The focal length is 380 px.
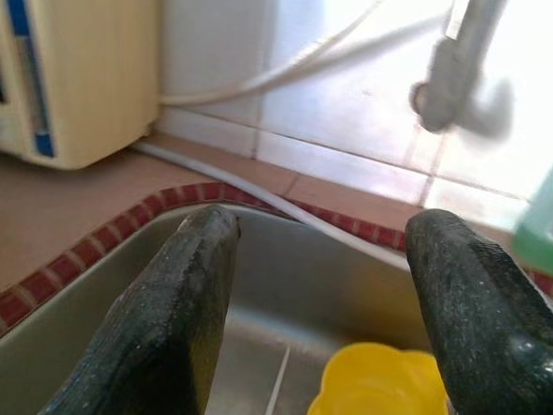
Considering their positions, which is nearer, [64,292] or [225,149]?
[64,292]

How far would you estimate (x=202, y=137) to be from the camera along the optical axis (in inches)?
17.33

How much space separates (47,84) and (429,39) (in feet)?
1.033

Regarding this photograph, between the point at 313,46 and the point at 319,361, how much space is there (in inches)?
12.24

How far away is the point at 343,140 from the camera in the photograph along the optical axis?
39.3 centimetres

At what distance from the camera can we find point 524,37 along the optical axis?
30.8 centimetres

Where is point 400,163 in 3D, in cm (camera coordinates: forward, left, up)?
(38.6, -13.0, 4.6)

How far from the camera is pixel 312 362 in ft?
1.238

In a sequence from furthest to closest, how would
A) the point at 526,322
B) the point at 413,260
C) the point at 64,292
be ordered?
the point at 64,292 → the point at 413,260 → the point at 526,322

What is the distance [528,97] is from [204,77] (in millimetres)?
320

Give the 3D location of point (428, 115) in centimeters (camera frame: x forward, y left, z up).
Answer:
(28.9, -12.0, 7.3)

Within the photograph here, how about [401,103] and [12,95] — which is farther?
[401,103]

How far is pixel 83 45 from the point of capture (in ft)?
0.904

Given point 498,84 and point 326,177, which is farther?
point 326,177

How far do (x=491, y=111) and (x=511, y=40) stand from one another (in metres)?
0.061

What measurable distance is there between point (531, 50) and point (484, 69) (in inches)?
1.49

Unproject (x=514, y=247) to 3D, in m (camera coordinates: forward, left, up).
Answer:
(0.345, -0.226, -0.038)

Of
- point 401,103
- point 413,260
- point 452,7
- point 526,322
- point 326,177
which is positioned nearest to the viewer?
point 526,322

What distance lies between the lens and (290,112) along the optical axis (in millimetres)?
397

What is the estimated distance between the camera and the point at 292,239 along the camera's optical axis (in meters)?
0.348

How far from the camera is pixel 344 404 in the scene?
1.083ft

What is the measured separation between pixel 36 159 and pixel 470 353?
339mm

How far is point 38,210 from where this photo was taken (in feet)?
0.944
